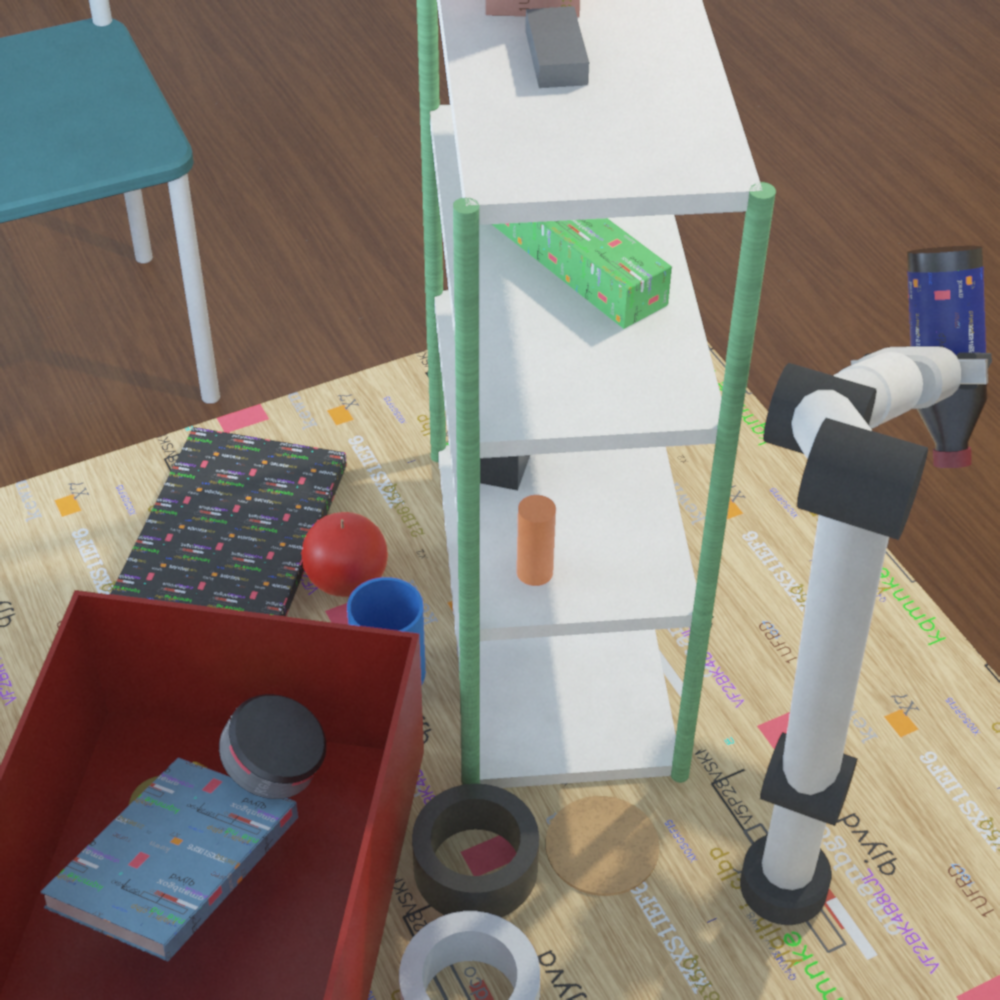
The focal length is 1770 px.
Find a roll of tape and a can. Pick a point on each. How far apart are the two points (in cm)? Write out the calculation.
Roll of tape: at (475, 815), depth ≈ 153.7 cm
Can: at (272, 746), depth ≈ 146.1 cm
Offset across the image ≈ 18.1 cm
Depth offset = 153.7 - 146.1 = 7.6 cm
Straight-line distance = √(offset across the image² + depth offset²) = √(18.1² + 7.6²) = 19.6 cm
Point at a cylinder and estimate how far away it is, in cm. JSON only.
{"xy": [536, 540], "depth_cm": 140.9}
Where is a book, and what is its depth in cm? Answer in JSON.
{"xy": [169, 859], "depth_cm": 141.7}
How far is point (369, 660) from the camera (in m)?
1.51
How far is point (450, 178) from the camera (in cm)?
148.1
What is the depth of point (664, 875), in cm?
152.3
